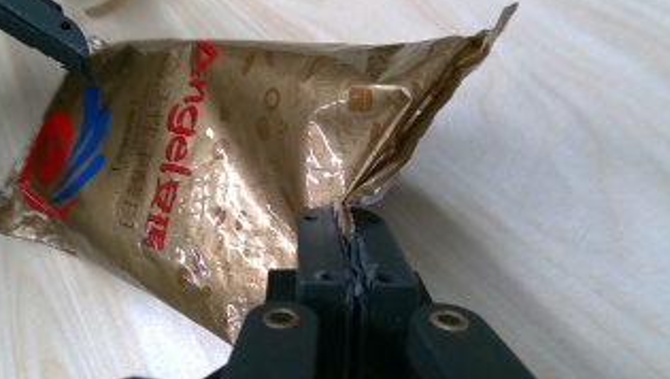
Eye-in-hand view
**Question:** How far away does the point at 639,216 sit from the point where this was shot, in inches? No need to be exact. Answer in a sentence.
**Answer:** The photo places the point at 639,216 at a depth of 5 inches.

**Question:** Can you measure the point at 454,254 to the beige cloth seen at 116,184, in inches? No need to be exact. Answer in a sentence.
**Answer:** I don't see a beige cloth.

